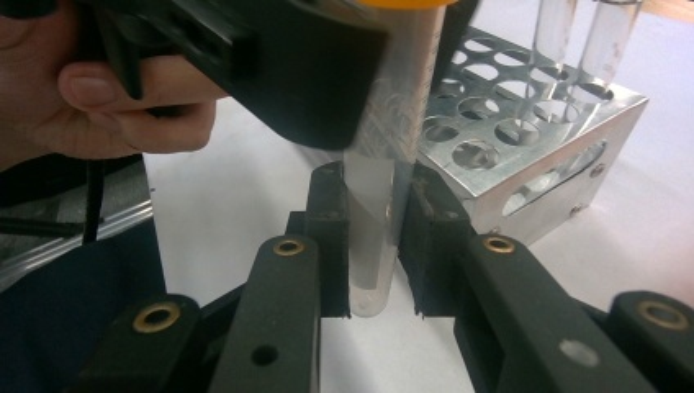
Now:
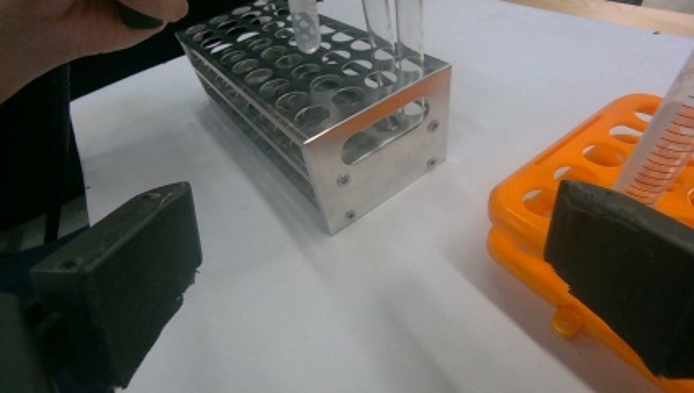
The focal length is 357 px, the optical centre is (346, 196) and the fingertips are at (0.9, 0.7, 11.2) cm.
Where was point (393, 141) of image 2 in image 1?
[552, 190]
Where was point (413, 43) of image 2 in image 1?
[601, 67]
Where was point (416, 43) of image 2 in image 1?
[606, 67]
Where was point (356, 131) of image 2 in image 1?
[527, 181]
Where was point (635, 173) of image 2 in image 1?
out of view
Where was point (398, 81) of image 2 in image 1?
[579, 117]
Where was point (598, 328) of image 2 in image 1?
out of view
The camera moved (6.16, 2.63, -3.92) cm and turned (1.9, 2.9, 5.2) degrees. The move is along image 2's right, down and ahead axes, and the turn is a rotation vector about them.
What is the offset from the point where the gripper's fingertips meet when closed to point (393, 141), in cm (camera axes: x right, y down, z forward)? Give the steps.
In image 1: (552, 190)
Lens distortion: small
Without the rotation = (552, 190) rotated by (-1.9, -2.9, -5.2) degrees = (528, 185)
Parallax in x = 528 − 393 = 135 px
Pixels from centre = 528 − 346 = 182 px
Depth = (focal length × move right − pixels from centre × move ahead) / parallax = (357 × 6.16 − 182 × (-3.92)) / 135 = (2199.12 − (-713.44)) / 135 = 2912.56 / 135 = 21.6 cm
Right of the camera = (x − centre x) × depth / focal length = (393 − 346) × 21.6 / 357 = 2.8 cm
Down from the camera = (y − centre y) × depth / focal length = (141 − 196) × 21.6 / 357 = -3.3 cm
Offset = (right, down, depth) − fingertips = (2.8, -3.3, 21.6) − (0.9, 0.7, 11.2) = (1.9, -4.0, 10.4) cm
If I closed now, would that point be between the fingertips? no
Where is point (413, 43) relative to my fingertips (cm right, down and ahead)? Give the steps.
In image 1: (601, 67)
Lens distortion: small
Without the rotation = (601, 67) rotated by (-1.9, -2.9, -5.2) degrees = (560, 64)
Parallax in x = 560 − 413 = 147 px
Pixels from centre = 560 − 346 = 214 px
Depth = (focal length × move right − pixels from centre × move ahead) / parallax = (357 × 6.16 − 214 × (-3.92)) / 147 = (2199.12 − (-838.88)) / 147 = 3038 / 147 = 20.7 cm
Right of the camera = (x − centre x) × depth / focal length = (413 − 346) × 20.7 / 357 = 3.9 cm
Down from the camera = (y − centre y) × depth / focal length = (43 − 196) × 20.7 / 357 = -8.9 cm
Offset = (right, down, depth) − fingertips = (3.9, -8.9, 20.7) − (0.9, 0.7, 11.2) = (3.0, -9.6, 9.5) cm
If I closed now, would that point be between the fingertips? no
